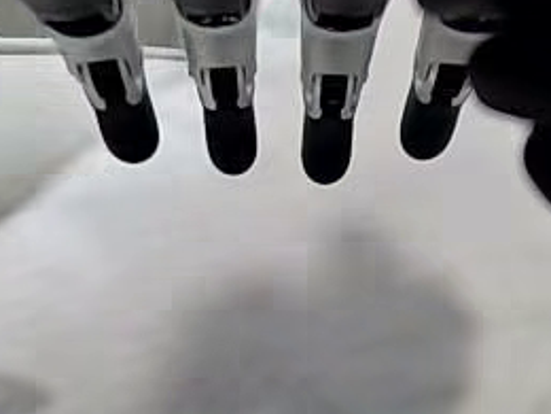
The distance between the lens and the point at (22, 75) is 354 mm.
The nearer to the camera, of the point at (378, 71) and the point at (524, 113), is the point at (524, 113).
From the lens, the point at (414, 215) is about 345 mm away.
The distance from the point at (524, 113) to the point at (285, 412) is 274 mm.
The real-world distance between the point at (395, 315) and the point at (22, 75) is approximately 222 mm.
The camera depth at the point at (285, 412) is 315 mm.
The z-distance from the camera to the point at (92, 410) is 296 mm.
